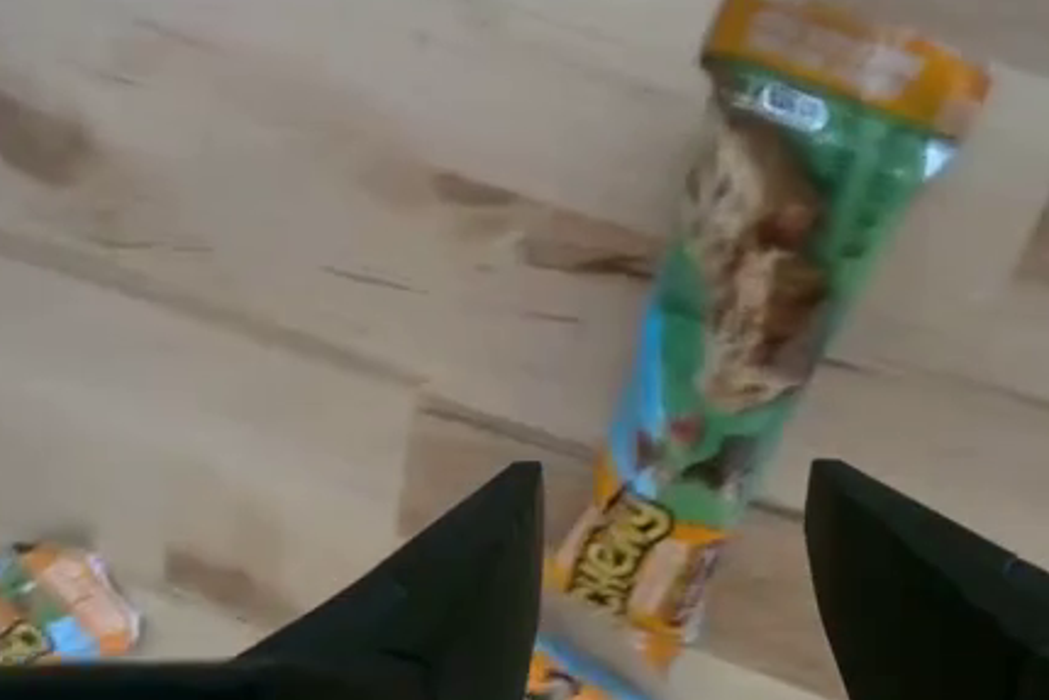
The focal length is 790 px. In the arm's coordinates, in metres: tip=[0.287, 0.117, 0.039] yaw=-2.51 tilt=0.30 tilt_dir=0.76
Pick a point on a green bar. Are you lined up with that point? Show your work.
Green bar: pixel (769, 332)
Spot straight below the gripper: (717, 397)
Offset right in the picture ≈ 0.007 m
Offset up in the picture ≈ 0.012 m
Picture right, in the arm's axes = (cos(yaw), sin(yaw)) = (cos(-2.51), sin(-2.51)) = (-0.807, -0.590)
Picture up, in the arm's axes = (-sin(yaw), cos(yaw)) = (0.590, -0.807)
Move = offset right · picture right + offset up · picture up = 0.007 · (-0.807, -0.590) + 0.012 · (0.590, -0.807) = (0.001, -0.014) m
Target = tip + move = (0.287, 0.117) + (0.001, -0.014) = (0.288, 0.103) m
Distance to move = √(0.001² + (-0.014)²) = 0.014 m
Lined up (within 0.02 m)? 0.014 < 0.02, so yes
